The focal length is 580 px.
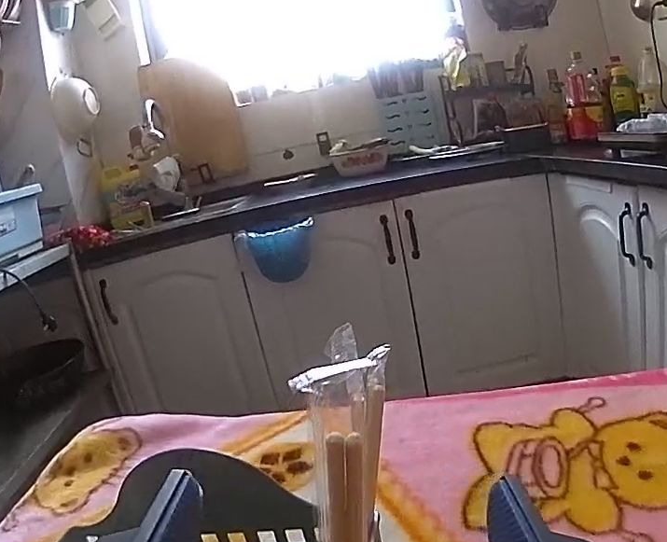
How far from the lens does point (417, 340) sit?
150.2cm

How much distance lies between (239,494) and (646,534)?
27.8 cm

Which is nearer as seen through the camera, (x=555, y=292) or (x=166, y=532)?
(x=166, y=532)

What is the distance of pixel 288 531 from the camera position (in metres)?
0.251

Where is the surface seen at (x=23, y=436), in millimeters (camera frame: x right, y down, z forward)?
(-672, 336, 1070)

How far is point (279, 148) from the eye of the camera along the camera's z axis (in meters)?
1.946

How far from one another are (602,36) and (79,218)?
190.3 cm

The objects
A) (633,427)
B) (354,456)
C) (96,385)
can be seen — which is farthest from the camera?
(96,385)

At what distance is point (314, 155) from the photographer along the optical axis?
1940 mm

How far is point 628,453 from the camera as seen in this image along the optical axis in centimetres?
41.3

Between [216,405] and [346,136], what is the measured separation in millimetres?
985

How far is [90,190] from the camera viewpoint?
180.1 centimetres

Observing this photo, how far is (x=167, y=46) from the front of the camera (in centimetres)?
194.1

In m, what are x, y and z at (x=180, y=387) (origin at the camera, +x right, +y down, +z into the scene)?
(-0.421, 0.313, 1.510)

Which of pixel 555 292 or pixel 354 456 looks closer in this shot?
pixel 354 456

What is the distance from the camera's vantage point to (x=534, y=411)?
1.705 feet

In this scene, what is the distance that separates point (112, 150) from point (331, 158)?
772 mm

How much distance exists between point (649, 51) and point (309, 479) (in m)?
1.605

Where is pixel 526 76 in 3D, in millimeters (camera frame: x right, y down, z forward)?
(643, -671, 1791)

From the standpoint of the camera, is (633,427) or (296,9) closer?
(633,427)

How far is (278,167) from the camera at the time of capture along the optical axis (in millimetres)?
1954

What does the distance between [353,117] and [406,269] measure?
0.707 m

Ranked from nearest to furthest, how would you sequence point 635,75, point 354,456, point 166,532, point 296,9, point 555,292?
point 166,532
point 354,456
point 555,292
point 635,75
point 296,9
